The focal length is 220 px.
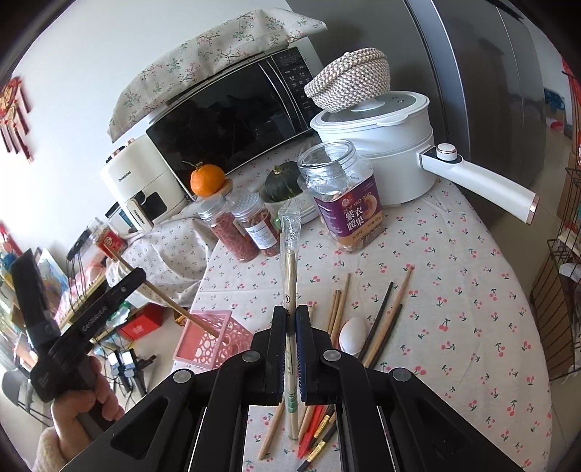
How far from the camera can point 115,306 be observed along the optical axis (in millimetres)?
148

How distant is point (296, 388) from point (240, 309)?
284mm

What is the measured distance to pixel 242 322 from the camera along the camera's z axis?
366mm

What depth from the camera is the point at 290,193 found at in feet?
1.422

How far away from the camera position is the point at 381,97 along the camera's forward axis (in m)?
0.326

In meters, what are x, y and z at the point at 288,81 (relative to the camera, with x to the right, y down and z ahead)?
(-0.010, -0.435, 0.438)

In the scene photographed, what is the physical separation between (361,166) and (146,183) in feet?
1.980

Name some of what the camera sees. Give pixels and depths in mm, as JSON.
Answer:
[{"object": "basket", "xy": [232, 340], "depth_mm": 253}, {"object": "cherry-print tablecloth", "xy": [454, 291], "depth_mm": 240}, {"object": "white spoon", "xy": [352, 338], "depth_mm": 252}]

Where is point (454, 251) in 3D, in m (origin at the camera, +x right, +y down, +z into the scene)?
(0.247, -0.006, 0.274)

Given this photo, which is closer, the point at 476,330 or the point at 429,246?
the point at 476,330

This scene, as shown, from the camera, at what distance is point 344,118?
12.83 inches

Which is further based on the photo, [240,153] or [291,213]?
[240,153]

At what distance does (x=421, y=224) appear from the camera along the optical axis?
1.103 feet

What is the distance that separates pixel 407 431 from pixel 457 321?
0.246 metres

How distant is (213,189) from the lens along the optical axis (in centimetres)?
46.3

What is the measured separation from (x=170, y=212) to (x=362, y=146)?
23.22 inches

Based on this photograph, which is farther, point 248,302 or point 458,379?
point 248,302

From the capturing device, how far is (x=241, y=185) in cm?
61.1
